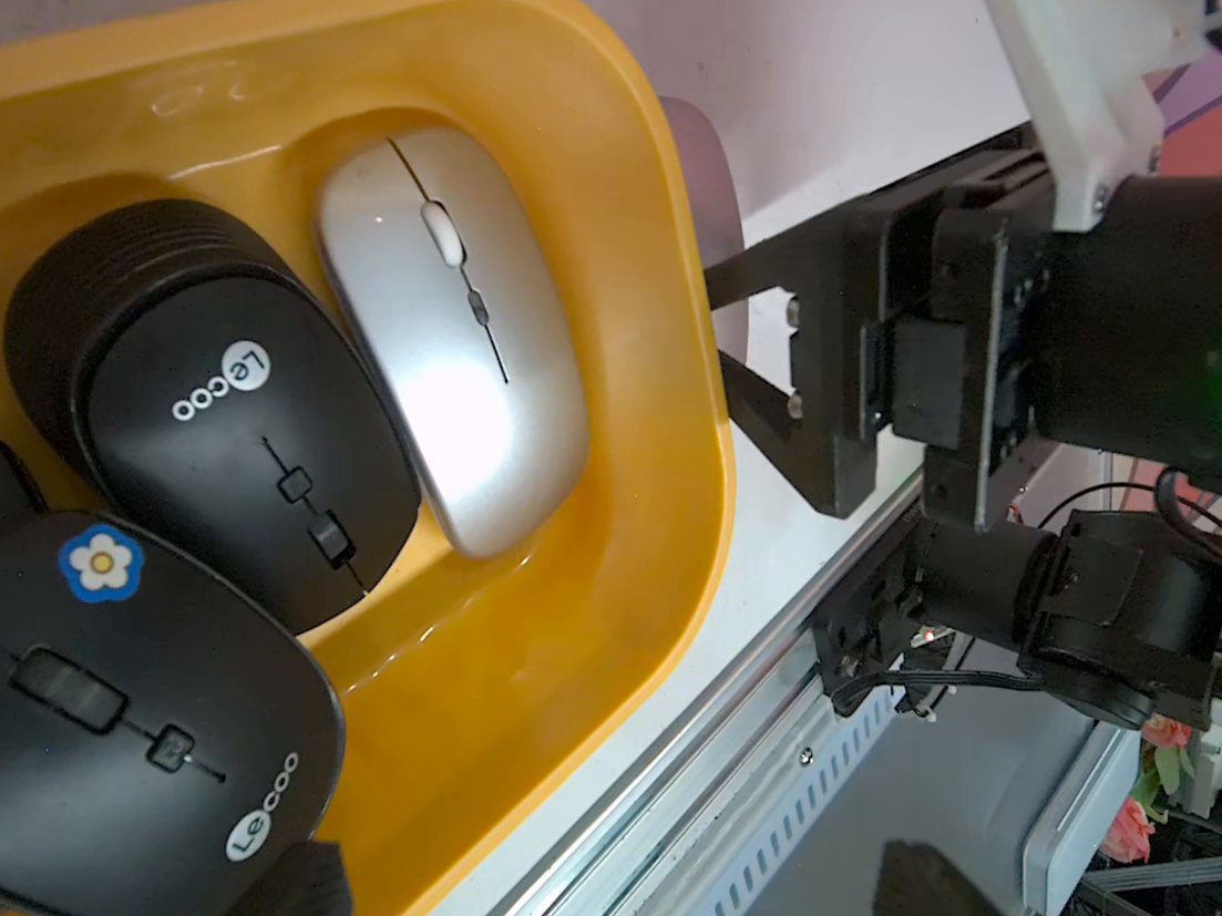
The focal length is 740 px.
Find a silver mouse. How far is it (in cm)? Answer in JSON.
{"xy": [429, 244], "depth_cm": 18.1}
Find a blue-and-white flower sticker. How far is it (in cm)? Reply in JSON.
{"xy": [104, 563], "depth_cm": 13.2}
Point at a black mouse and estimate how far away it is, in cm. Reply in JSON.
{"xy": [89, 742], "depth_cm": 12.8}
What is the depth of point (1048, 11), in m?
0.147
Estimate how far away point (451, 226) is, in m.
0.184
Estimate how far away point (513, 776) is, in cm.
18.5
